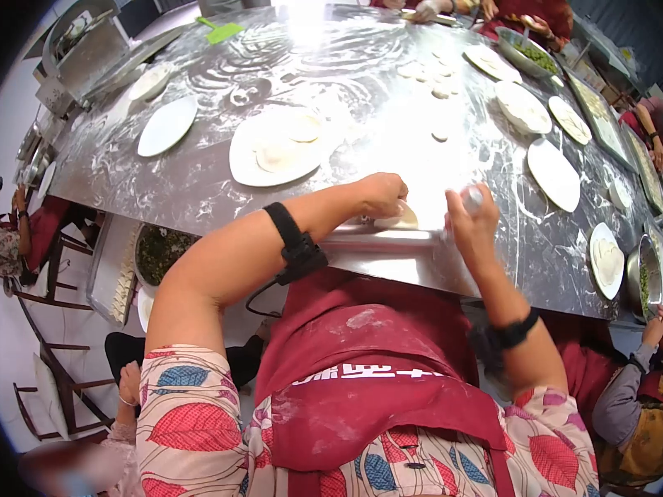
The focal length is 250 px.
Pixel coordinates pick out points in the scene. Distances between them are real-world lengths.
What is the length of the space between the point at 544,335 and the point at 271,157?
1.732 feet

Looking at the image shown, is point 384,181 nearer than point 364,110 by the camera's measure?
Yes

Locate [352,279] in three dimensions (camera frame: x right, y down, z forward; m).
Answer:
(0.036, 0.053, 0.440)

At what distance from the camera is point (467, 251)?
0.300m

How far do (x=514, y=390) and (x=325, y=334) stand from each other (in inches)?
12.05

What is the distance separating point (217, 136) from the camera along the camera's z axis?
46.2 cm

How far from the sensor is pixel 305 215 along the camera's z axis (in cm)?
26.3

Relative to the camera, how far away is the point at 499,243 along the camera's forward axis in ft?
1.272

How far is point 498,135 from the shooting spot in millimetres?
448

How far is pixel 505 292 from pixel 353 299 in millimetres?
257

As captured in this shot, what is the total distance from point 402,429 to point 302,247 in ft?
0.697

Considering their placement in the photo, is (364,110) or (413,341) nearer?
(413,341)

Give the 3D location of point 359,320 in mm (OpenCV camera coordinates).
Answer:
(42, 112, 379)

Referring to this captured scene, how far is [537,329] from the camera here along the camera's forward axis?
25.2 centimetres

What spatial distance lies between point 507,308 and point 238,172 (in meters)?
0.483

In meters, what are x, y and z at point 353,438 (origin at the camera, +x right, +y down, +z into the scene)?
(0.015, 0.159, 0.169)

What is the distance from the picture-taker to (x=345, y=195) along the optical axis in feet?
0.932

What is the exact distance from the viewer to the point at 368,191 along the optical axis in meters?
0.300

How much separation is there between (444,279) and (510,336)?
14.9cm

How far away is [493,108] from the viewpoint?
0.473 meters
